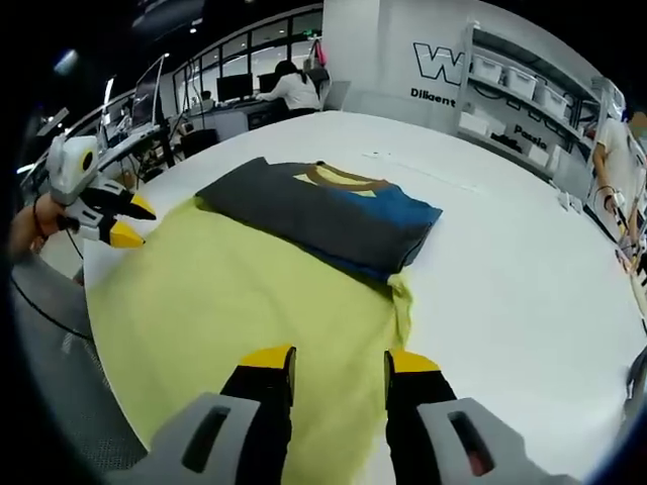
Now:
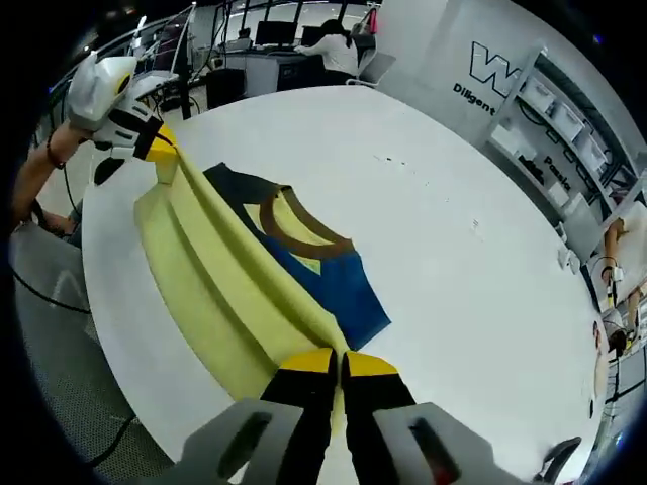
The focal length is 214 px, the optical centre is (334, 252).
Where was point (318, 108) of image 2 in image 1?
[297, 132]
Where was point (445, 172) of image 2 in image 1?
[430, 154]
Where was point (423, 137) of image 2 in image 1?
[399, 134]
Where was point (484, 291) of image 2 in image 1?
[509, 234]
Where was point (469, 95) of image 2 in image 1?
[427, 95]
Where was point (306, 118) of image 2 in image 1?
[289, 140]
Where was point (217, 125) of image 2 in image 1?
[207, 162]
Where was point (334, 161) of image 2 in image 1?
[326, 163]
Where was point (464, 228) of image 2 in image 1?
[466, 190]
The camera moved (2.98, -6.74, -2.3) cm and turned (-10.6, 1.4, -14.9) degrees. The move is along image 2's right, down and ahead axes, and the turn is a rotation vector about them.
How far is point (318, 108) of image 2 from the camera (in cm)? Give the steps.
Same point in image 1: (297, 132)
Lens distortion: too large to triangulate
Depth by eye: about 50.2 cm
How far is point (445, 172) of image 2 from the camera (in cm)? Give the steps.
Same point in image 1: (430, 154)
Lens distortion: too large to triangulate
Depth by eye: about 45.5 cm
